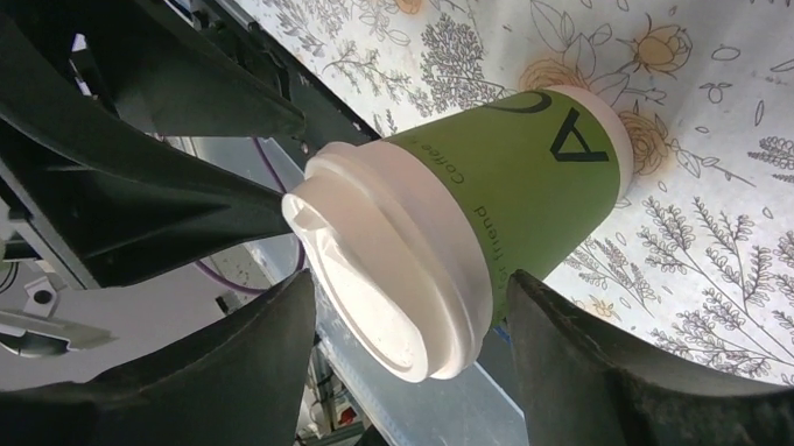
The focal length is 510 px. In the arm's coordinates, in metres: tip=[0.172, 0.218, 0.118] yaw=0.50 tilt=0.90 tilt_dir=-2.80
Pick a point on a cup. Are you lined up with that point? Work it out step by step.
Cup: at (437, 207)
Going straight down, the gripper lands at: (556, 184)
Error right in the image ≈ -0.003 m
Error up in the image ≈ 0.018 m (measured in the arm's xy plane; from this camera angle, the point appears below the landing spot)
Image right, in the arm's axes = (cos(yaw), sin(yaw)) = (cos(0.50), sin(0.50)) = (0.878, 0.479)
Image up, in the arm's axes = (-sin(yaw), cos(yaw)) = (-0.479, 0.878)
Move = error right × image right + error up × image up = -0.003 × (0.878, 0.479) + 0.018 × (-0.479, 0.878) = (-0.011, 0.014) m
Target = tip + move = (0.172, 0.218) + (-0.011, 0.014) = (0.161, 0.232) m
Length of the move = √((-0.011)² + 0.014²) = 0.018 m
Lined up (within 0.02 m)? 0.018 < 0.02, so yes
